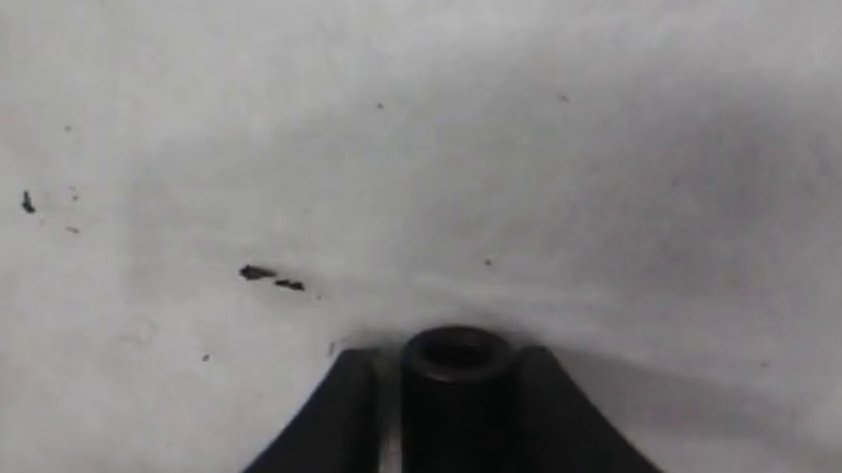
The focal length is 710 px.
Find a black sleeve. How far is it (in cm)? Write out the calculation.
Location: (456, 453)
Edges: (402, 442), (507, 451)
Apparent size = sqrt((507 - 402)^2 + (451 - 442)^2) = 105 px
True size ≈ 1.7 cm
Depth = focal length * true size / apparent size = 710 * 1.7 / 105 = 11.5 cm
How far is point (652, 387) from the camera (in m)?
0.12
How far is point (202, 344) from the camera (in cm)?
12.5
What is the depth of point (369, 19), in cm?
10.9
